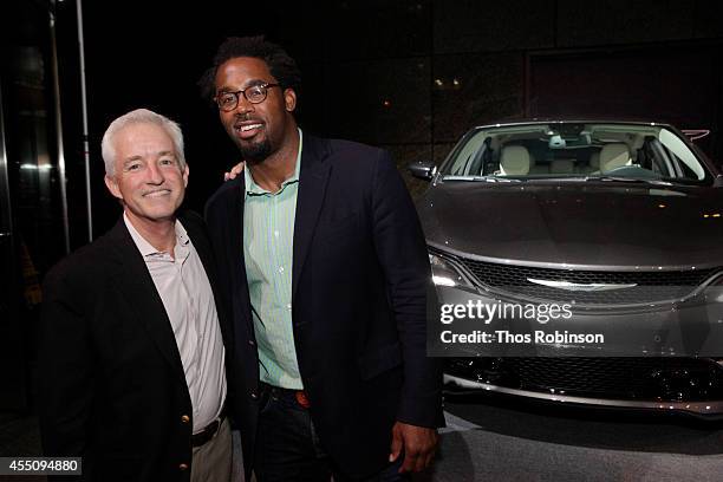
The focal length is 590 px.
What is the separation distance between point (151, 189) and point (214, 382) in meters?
0.54

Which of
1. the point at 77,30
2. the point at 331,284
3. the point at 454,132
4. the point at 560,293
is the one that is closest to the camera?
the point at 331,284

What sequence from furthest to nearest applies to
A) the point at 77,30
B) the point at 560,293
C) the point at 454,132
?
the point at 454,132 > the point at 77,30 > the point at 560,293

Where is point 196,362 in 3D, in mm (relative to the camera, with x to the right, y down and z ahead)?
(-430, 316, 1531)

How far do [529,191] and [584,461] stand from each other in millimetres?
1464

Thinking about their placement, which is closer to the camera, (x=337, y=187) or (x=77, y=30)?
(x=337, y=187)

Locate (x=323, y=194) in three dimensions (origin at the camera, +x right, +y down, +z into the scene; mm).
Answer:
(-98, -119, 1495)

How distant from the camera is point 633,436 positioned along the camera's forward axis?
285cm

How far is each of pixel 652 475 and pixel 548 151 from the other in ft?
9.16

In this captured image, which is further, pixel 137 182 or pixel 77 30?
pixel 77 30

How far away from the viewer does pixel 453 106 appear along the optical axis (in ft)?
24.6

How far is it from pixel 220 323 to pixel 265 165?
0.46m

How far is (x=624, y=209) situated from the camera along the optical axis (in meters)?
3.01

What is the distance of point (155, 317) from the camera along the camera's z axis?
142cm

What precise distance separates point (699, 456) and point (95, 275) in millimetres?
2650

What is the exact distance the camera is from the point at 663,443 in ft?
9.11

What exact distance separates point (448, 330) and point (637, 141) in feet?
7.73

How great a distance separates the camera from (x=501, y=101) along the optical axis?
7.34 meters

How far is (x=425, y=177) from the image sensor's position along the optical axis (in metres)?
4.09

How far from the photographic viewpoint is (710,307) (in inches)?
98.3

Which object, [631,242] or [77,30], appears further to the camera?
[77,30]

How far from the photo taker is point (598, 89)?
7070 mm

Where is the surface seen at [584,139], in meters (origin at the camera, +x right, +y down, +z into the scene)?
(1.61, -0.73, 4.24)
